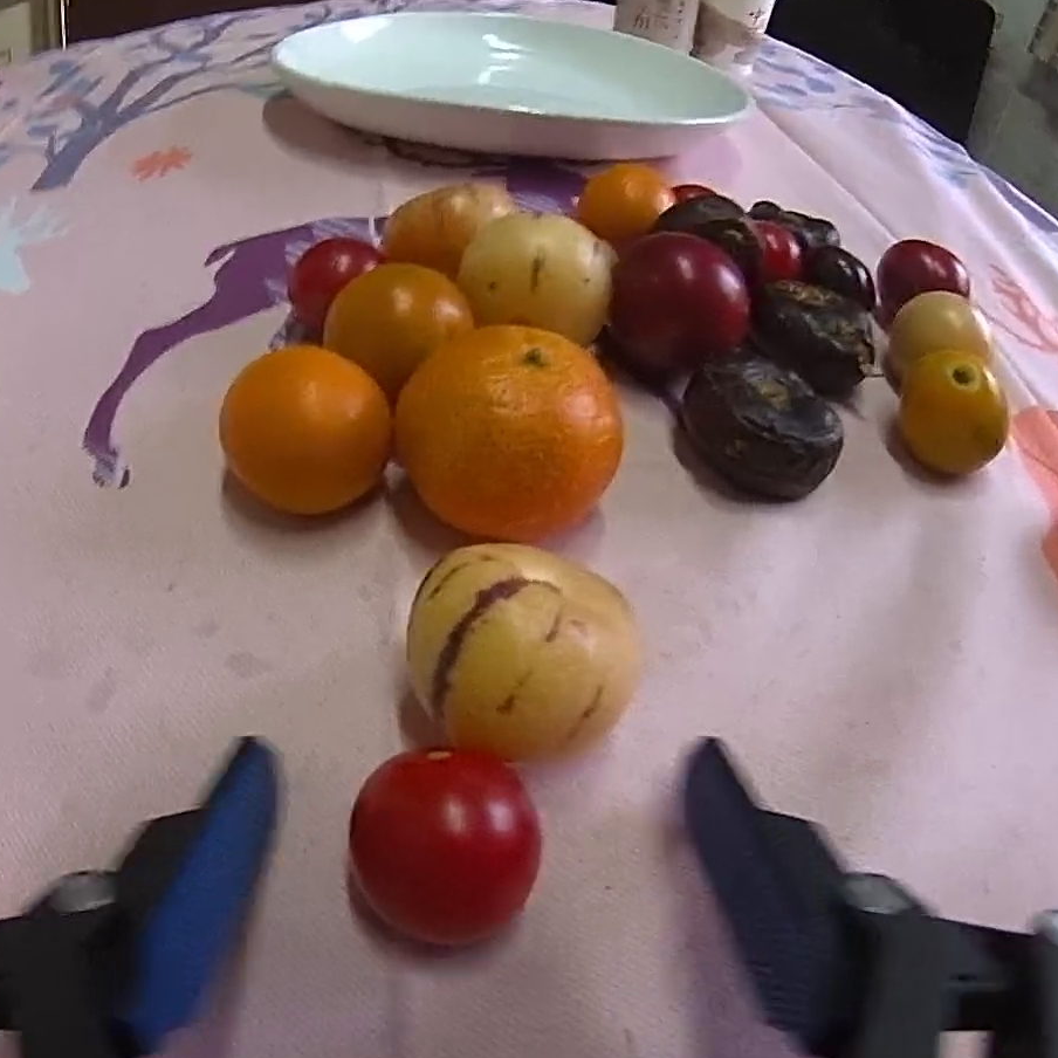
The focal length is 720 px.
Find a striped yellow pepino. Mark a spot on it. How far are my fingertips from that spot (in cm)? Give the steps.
Where the fingertips would meet: pixel (477, 758), depth ≈ 13.1 cm
Striped yellow pepino: pixel (519, 651), depth ≈ 10.3 cm
Ahead = object depth − fingertip depth = 10.3 − 13.1 = -2.8 cm
Right of the fingertips ≈ 0.6 cm
Down from the fingertips ≈ -2.3 cm
Total distance = √(ahead² + right² + down²) = √((-2.8)² + 0.6² + (-2.3)²) = 3.7 cm
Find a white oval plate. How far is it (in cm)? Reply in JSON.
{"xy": [509, 80], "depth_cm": 35.9}
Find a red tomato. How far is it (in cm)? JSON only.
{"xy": [442, 844], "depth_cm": 9.4}
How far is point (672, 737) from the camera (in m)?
0.132
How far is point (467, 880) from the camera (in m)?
0.093
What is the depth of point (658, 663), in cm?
14.2
